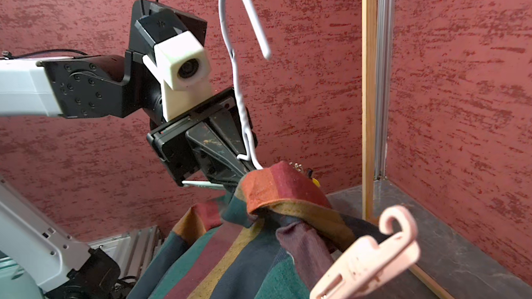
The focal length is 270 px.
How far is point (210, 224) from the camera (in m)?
0.358
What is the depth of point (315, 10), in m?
0.685
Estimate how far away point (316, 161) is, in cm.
86.6
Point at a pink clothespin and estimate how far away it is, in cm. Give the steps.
Position in the image: (367, 268)
Opposite edges: (347, 249), (383, 284)
Span in the image = sqrt((383 - 347)^2 + (284 - 249)^2) = 50 px
Actual span ≈ 2.0 cm
Depth = focal length * actual span / span in the image = 270 * 2.0 / 50 = 10.8 cm
